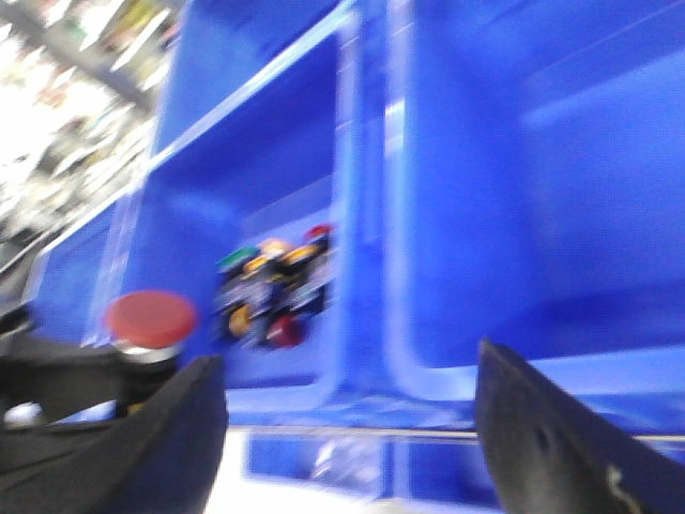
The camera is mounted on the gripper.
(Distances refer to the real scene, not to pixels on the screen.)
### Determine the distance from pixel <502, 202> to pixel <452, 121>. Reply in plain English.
I'd say 7 cm.

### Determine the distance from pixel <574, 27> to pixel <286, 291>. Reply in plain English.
I'd say 39 cm.

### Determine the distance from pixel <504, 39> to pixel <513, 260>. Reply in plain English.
I'd say 19 cm.

